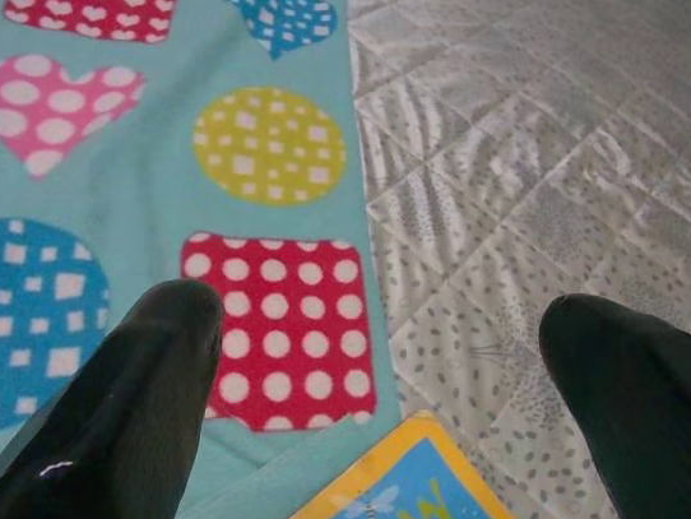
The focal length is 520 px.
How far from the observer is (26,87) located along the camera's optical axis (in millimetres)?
428

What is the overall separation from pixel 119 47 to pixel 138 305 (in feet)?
1.56

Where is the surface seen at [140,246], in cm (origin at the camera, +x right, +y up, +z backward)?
(-14.9, 0.9, -37.7)

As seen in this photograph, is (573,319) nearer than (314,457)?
Yes

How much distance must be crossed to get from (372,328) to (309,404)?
0.267ft

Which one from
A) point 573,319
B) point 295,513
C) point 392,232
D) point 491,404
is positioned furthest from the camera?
point 392,232

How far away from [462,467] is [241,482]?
0.481ft

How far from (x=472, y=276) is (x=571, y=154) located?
0.24 m

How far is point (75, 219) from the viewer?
1.224 ft

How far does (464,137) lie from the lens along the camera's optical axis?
562 millimetres

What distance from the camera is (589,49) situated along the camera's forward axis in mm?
747

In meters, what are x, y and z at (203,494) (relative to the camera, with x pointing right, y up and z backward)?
(-0.084, -0.138, -0.299)

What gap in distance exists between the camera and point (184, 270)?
377mm

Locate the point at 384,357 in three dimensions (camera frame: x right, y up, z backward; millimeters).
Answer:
(29, -75, -389)

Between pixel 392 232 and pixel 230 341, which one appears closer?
pixel 230 341

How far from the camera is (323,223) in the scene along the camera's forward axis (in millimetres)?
438

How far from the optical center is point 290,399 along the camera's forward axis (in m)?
0.35

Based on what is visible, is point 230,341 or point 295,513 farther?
point 230,341

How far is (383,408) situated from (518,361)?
0.436 feet

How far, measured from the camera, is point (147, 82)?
46.6 cm

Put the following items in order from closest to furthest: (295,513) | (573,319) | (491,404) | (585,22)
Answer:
(573,319) < (295,513) < (491,404) < (585,22)

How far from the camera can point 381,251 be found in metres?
0.45

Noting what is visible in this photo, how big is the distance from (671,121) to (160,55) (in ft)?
2.14
